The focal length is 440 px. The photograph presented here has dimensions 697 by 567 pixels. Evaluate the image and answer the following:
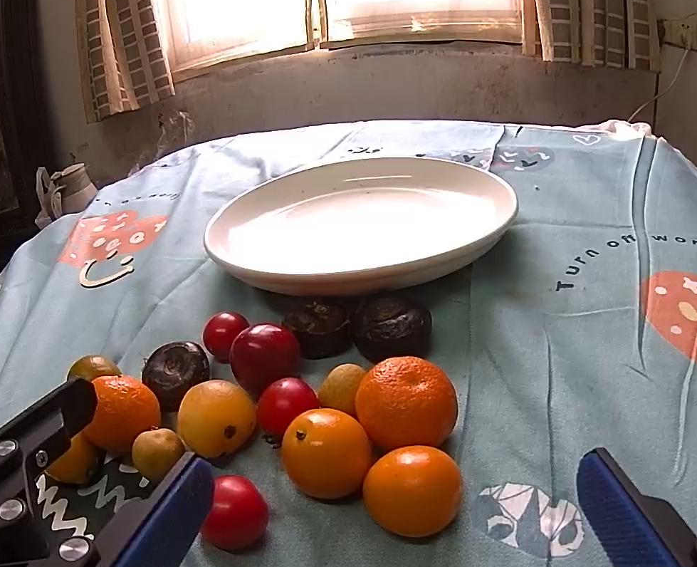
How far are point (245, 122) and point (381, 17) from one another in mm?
494

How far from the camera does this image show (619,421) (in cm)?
16.7

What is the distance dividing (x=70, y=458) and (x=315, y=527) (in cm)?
13.5

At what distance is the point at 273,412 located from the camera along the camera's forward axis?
0.634ft

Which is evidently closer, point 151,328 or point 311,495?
point 311,495

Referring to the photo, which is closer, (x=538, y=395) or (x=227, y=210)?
(x=538, y=395)

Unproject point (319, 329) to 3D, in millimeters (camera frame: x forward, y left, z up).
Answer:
(245, 17, -26)

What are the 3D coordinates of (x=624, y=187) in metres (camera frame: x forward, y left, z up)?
(0.369, -0.271, 0.104)

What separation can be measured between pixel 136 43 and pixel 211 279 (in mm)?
1136

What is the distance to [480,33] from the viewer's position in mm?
953

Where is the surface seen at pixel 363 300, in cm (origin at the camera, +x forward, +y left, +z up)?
(26.7, -0.9, -1.1)

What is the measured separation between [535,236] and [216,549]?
0.302 meters

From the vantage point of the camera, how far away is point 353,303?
269mm

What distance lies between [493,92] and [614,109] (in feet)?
1.086

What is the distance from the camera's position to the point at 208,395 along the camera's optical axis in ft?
0.638

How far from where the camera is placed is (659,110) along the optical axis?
2.898 ft

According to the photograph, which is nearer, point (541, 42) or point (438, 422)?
point (438, 422)

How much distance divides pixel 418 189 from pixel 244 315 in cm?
22.1

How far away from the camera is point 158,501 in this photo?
8.1 centimetres

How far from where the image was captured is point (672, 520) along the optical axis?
60mm

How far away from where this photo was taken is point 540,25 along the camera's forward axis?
749 mm

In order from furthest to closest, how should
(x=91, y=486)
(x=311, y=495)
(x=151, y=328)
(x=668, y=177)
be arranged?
(x=668, y=177) > (x=151, y=328) > (x=91, y=486) > (x=311, y=495)

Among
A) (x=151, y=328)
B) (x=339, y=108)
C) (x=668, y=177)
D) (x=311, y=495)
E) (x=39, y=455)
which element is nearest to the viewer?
(x=39, y=455)
